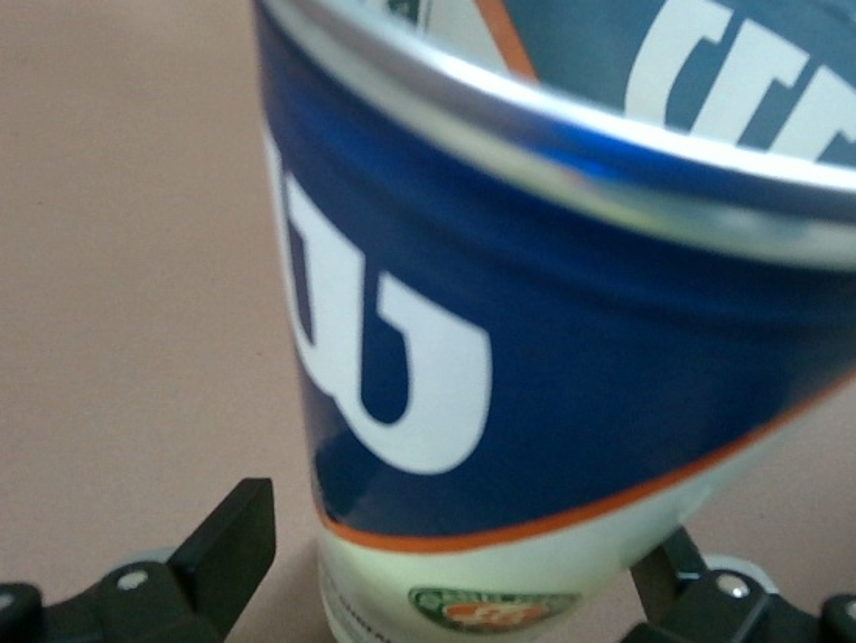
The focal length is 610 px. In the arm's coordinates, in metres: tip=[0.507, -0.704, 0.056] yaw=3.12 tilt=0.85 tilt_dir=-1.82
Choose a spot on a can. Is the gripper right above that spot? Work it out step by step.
Can: pixel (501, 332)
Where the gripper would land: (418, 586)
Gap right in the image ≈ -0.015 m (as if seen from straight overhead; perspective puts the point's pixel right of the landing spot)
Gap up in the image ≈ -0.020 m (as if seen from straight overhead; perspective puts the point's pixel above the landing spot)
Image right, in the arm's axes = (cos(yaw), sin(yaw)) = (cos(3.12), sin(3.12)) = (-1.000, 0.022)
Image up, in the arm's axes = (-sin(yaw), cos(yaw)) = (-0.022, -1.000)
Move = gap right × image right + gap up × image up = -0.015 × (-1.000, 0.022) + (-0.020) × (-0.022, -1.000) = (0.015, 0.020) m
New position = tip + move = (0.507, -0.704) + (0.015, 0.020) = (0.522, -0.684) m
Distance to move = √(0.015² + 0.020²) = 0.025 m
Lined up (within 0.02 m)? 0.025 ≥ 0.02, so no
